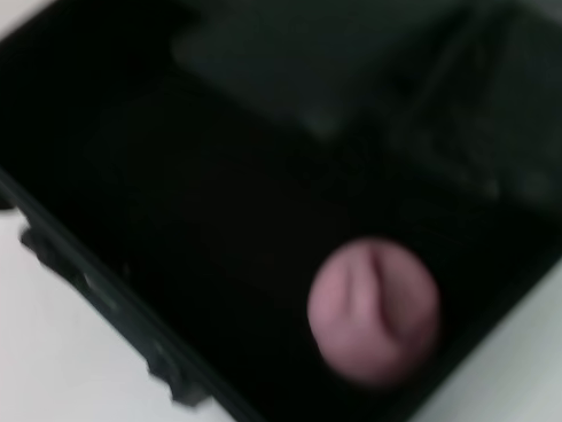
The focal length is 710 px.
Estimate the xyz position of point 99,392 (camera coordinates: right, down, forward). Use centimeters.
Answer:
(-9.2, 9.2, 35.7)

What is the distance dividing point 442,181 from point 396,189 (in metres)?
0.024

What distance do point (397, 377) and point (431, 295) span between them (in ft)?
0.130

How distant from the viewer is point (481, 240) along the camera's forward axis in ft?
1.204

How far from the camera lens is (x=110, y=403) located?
0.354 metres

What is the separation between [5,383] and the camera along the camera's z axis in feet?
1.198

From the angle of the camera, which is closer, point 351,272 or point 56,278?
point 351,272

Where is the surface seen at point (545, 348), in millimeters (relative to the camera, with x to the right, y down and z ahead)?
(127, 66, 349)

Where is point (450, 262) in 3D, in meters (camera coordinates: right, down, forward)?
(0.085, 0.026, 0.362)

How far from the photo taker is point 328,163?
15.66 inches

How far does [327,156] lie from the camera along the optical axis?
40.1 cm

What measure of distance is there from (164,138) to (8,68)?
0.094m

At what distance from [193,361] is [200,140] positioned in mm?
182

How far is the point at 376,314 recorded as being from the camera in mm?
295

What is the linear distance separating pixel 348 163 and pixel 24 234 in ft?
0.571

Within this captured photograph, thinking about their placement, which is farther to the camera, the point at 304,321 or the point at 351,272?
the point at 304,321

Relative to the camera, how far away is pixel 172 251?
1.243 feet

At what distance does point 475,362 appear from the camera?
0.348 metres

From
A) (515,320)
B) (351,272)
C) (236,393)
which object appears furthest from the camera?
(515,320)

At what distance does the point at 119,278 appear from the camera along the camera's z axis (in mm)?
287

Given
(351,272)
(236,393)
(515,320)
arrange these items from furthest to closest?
(515,320), (351,272), (236,393)

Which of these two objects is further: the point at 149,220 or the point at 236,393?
the point at 149,220

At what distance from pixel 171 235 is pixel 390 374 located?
5.75 inches
